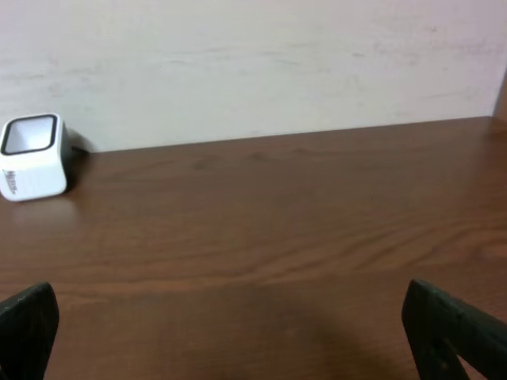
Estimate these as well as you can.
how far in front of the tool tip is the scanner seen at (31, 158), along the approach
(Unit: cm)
34.9 cm
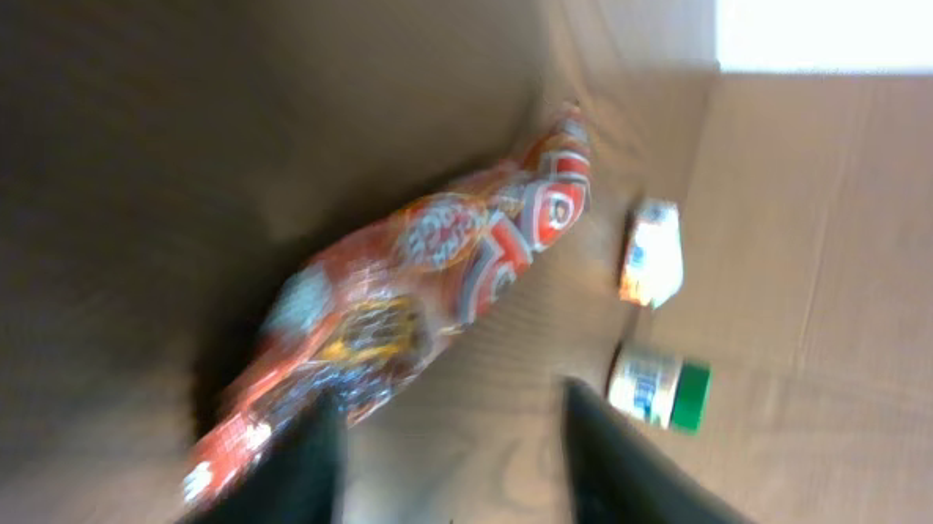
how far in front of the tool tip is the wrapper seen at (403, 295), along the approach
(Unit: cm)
3.7 cm
